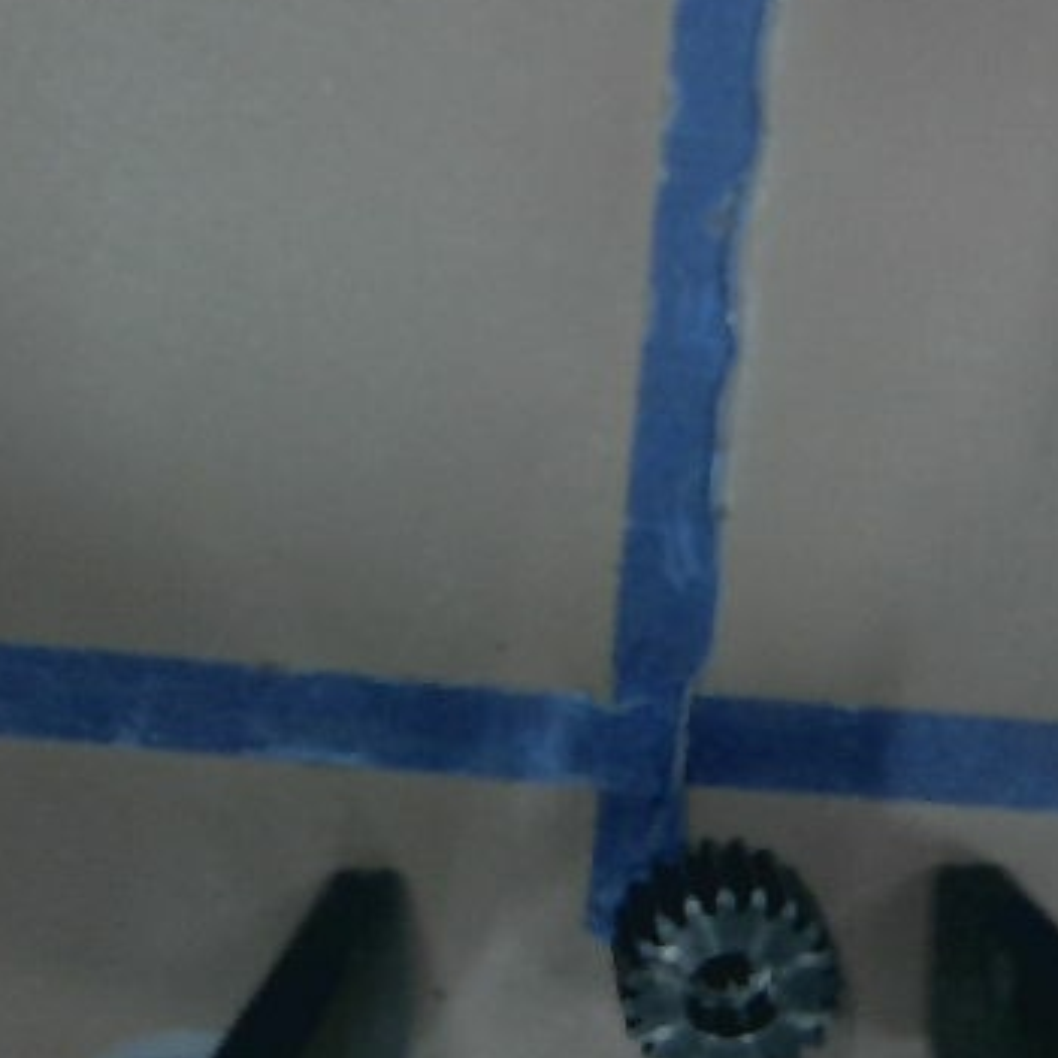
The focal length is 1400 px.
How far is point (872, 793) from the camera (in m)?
0.145
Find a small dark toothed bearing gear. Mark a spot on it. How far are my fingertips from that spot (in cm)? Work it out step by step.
Where the fingertips would meet: at (661, 922), depth ≈ 16.0 cm
Small dark toothed bearing gear: at (720, 950), depth ≈ 13.8 cm
Forward = object depth − fingertip depth = 13.8 − 16.0 = -2.2 cm
Right of the fingertips ≈ 0.4 cm
Down from the fingertips ≈ -0.5 cm
Straight-line distance = √(forward² + right² + down²) = √((-2.2)² + 0.4² + (-0.5)²) = 2.3 cm
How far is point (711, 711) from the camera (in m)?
0.143
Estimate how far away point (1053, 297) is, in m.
0.135
